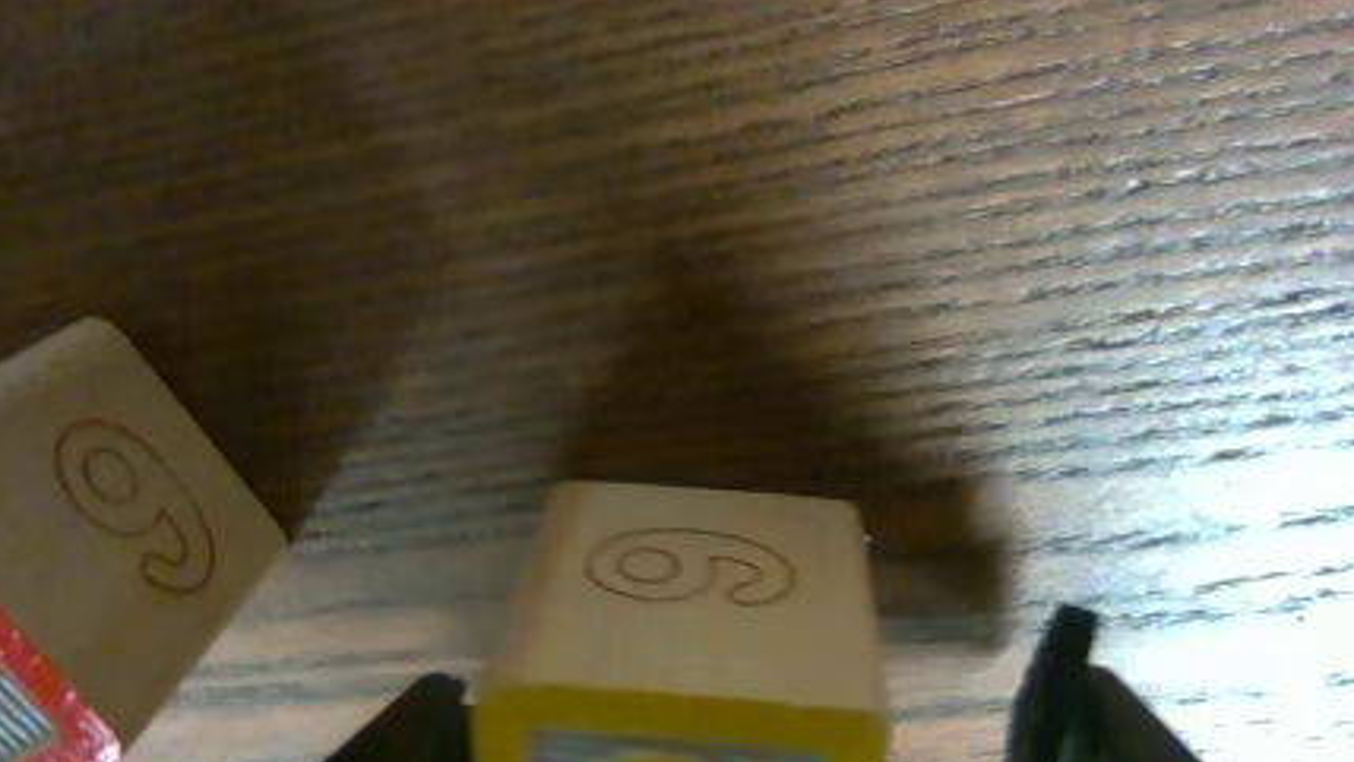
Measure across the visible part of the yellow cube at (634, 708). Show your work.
Physical size ~ 2.8 cm
Opposite edges: (479, 708), (881, 708)
Apparent size = 881 - 479 = 402 px
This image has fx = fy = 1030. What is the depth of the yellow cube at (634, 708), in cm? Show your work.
Distance = focal length * physical size / apparent size = 1030 * 2.8 / 402 = 7.2 cm
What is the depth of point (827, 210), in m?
0.09
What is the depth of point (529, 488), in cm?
10.2
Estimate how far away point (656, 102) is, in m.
0.09
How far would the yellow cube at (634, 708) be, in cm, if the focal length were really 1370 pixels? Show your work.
Distance = focal length * physical size / apparent size = 1370 * 2.8 / 402 = 9.5 cm
